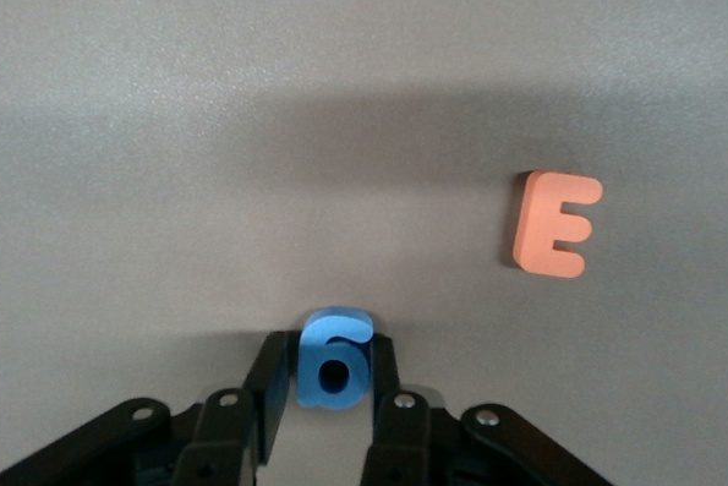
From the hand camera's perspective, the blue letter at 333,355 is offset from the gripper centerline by 0.013 meters up.
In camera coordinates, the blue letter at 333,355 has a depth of 0.151 meters.
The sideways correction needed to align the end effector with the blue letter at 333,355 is 0.003 meters right.
